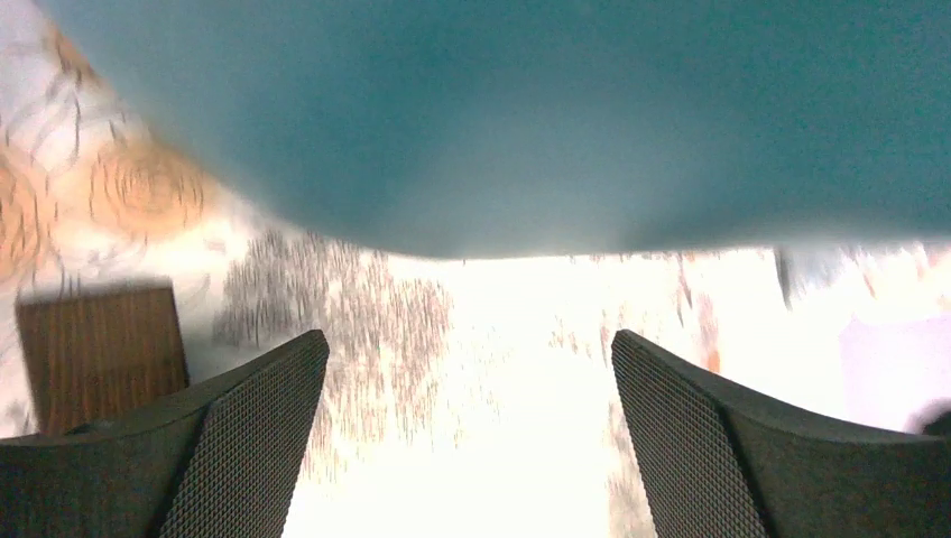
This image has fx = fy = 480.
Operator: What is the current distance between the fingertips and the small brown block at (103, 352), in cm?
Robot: About 9.4 cm
